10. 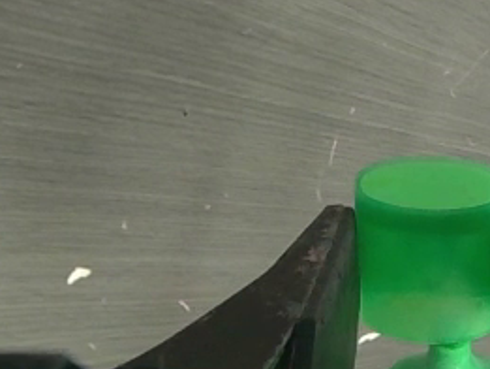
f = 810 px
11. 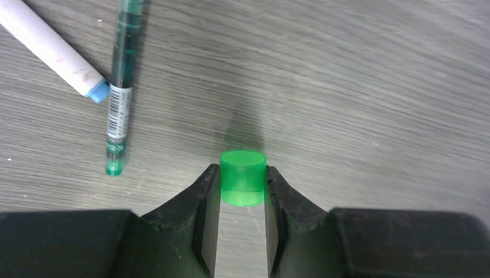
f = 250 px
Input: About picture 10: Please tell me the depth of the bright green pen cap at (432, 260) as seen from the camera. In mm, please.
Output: The distance between the lens and the bright green pen cap at (432, 260) is 130 millimeters.
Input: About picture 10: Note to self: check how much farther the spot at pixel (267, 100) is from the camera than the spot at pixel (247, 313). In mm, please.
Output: From the camera, the spot at pixel (267, 100) is more distant than the spot at pixel (247, 313) by 313 millimeters.
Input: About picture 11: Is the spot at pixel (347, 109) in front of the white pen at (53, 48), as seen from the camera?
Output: no
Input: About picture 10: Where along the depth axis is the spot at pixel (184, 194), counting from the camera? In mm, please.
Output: Looking through the camera, the spot at pixel (184, 194) is about 396 millimeters away.
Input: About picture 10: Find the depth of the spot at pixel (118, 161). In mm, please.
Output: The distance between the lens and the spot at pixel (118, 161) is 366 millimeters.
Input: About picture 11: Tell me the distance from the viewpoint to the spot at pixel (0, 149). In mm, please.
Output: From the lens, the spot at pixel (0, 149) is about 141 millimeters away.
